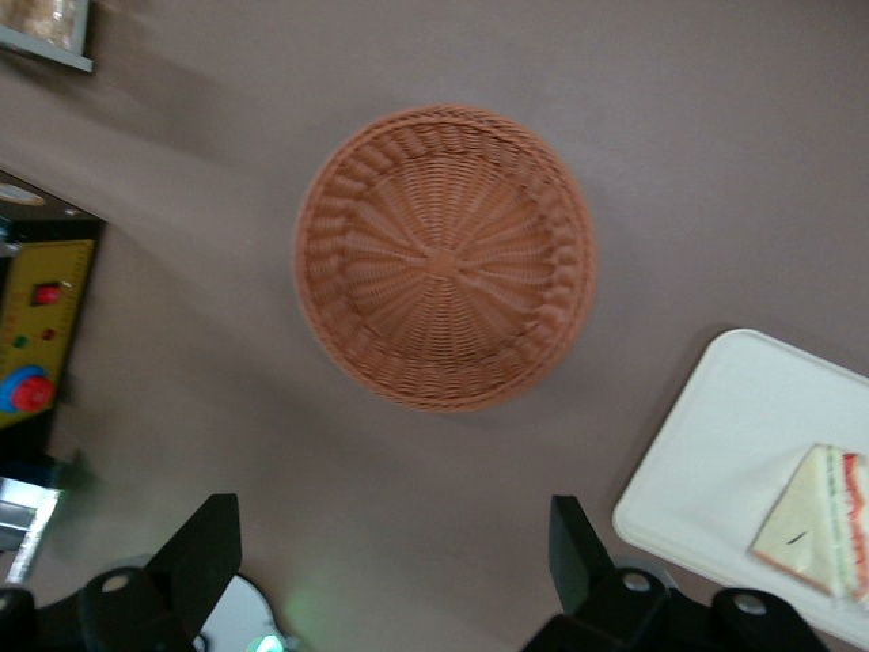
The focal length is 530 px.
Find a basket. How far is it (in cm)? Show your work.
Location: (444, 238)
Endpoints: (445, 106), (445, 410)
Span in pixels = 410 - 106 = 304 px
Physical span ≈ 28.9 cm
Distance = focal length * physical span / span in pixels = 530 * 28.9 / 304 = 50.4 cm
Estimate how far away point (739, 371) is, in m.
0.534
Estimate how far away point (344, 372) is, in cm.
60.2
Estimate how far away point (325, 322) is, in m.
0.545
